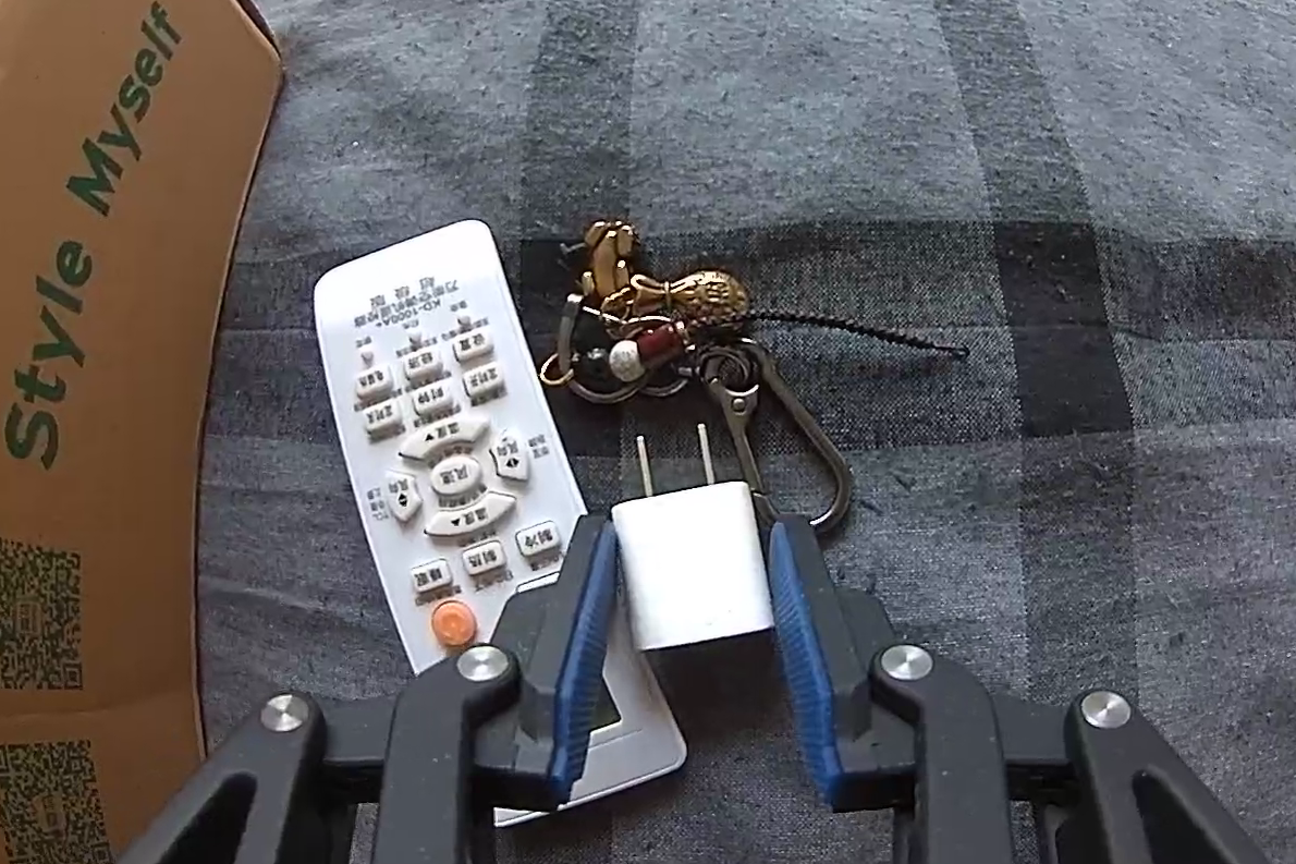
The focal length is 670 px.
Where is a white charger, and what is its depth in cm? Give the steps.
Location: (692, 544)
Opposite edges: (620, 547), (756, 523)
Apparent size = √((756 - 620)² + (547 - 523)²) = 138 px
Actual size ≈ 2.5 cm
Distance from the camera = focal length · actual size / apparent size = 670 · 2.5 / 138 = 12.1 cm
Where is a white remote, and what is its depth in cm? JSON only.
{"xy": [467, 495], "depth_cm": 12.8}
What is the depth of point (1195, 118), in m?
0.153
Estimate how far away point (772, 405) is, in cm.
14.3
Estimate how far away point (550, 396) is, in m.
0.149
